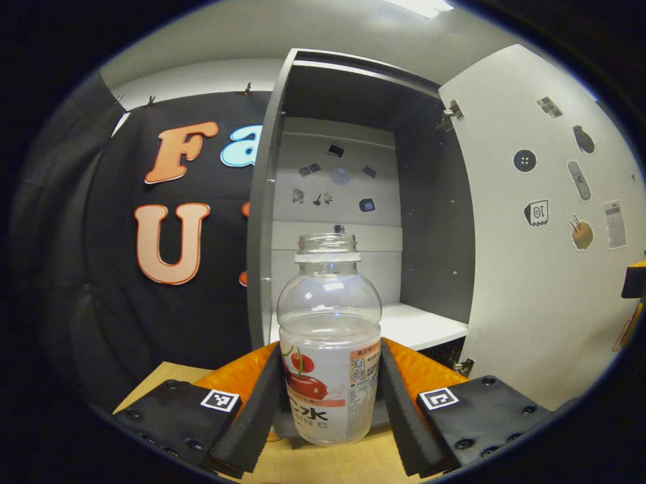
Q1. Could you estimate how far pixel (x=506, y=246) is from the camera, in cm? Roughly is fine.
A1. about 24 centimetres

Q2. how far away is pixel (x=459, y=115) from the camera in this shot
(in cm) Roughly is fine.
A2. about 29 centimetres

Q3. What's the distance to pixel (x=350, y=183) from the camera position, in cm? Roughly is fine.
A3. about 54 centimetres

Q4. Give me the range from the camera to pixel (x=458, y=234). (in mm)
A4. about 350 millimetres

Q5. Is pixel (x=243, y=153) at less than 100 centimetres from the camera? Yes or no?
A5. yes

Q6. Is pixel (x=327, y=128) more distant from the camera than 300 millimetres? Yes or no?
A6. yes

